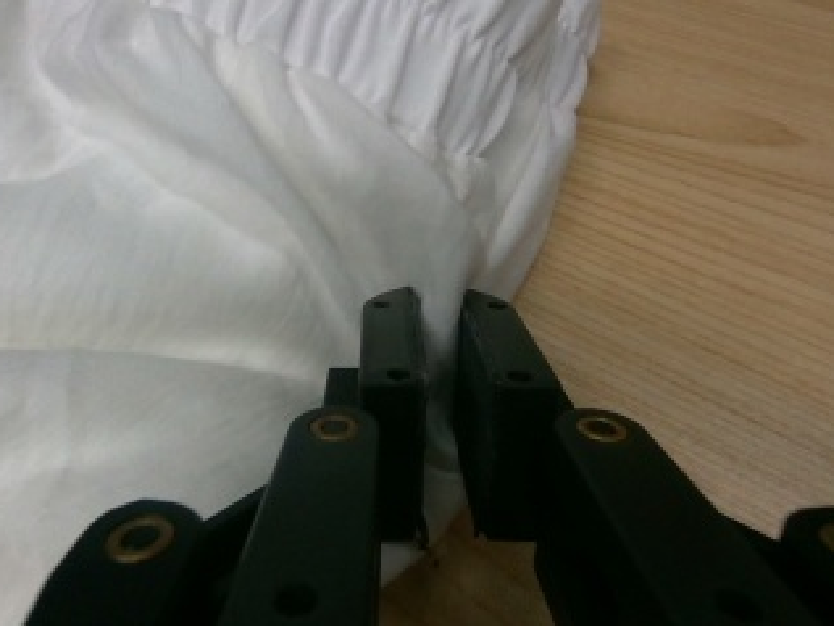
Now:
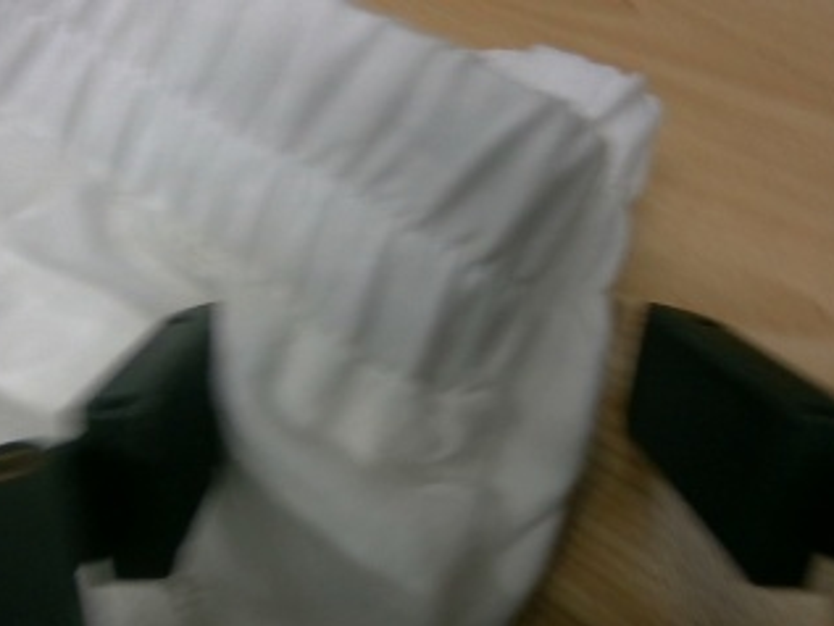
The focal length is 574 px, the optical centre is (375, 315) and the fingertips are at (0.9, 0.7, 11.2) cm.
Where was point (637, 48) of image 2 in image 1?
out of view
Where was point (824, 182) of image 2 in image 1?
[782, 44]
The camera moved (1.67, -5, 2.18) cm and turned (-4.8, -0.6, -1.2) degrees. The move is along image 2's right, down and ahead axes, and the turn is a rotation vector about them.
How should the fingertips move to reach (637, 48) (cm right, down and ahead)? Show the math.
Match in image 1: out of view, so can't triangulate
Depth by eye ≈ 13.7 cm
Right of the camera = (x - centre x) · depth / focal length = (637 - 375) · 13.7 / 574 = 6.3 cm
Down from the camera = (y - centre y) · depth / focal length = (48 - 315) · 13.7 / 574 = -6.4 cm
Offset = (right, down, depth) - fingertips = (6.3, -6.4, 13.7) - (0.9, 0.7, 11.2) = (5.4, -7.1, 2.5) cm
Between the fingers? no
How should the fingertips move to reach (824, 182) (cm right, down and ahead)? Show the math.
Match in image 1: (782, 44)
Lens distortion: small
With the camera's turn undone = (782, 44) rotated by (4.8, 0.6, 1.2) degrees = (816, -11)
Disparity in y = -11 - 182 = -193 px
Pixels from centre = -11 - 315 = -326 px
Depth = (focal length · move down - pixels from centre · move ahead) / disparity = (574 · (-5) - (-326) · 2.18) / (-193) = (-2870 - (-710.68)) / (-193) = -2159.32 / (-193) = 11.2 cm
Right of the camera = (x - centre x) · depth / focal length = (824 - 375) · 11.2 / 574 = 8.8 cm
Down from the camera = (y - centre y) · depth / focal length = (182 - 315) · 11.2 / 574 = -2.6 cm
Offset = (right, down, depth) - fingertips = (8.8, -2.6, 11.2) - (0.9, 0.7, 11.2) = (7.9, -3.3, 0.0) cm
Between the fingers? no
